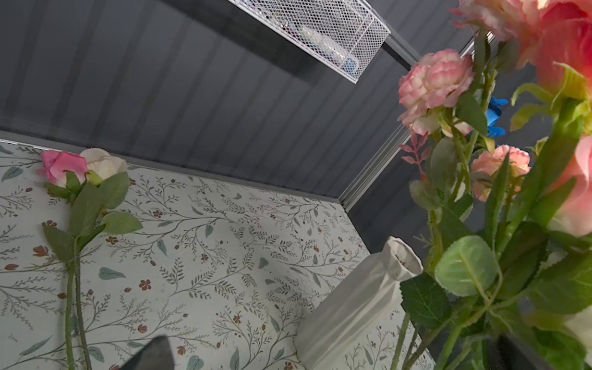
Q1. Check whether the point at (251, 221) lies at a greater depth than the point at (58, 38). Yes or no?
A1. Yes.

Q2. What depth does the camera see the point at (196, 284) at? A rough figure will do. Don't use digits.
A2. Five hundred thirty-six millimetres.

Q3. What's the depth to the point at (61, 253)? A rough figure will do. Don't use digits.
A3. Four hundred thirty-nine millimetres.

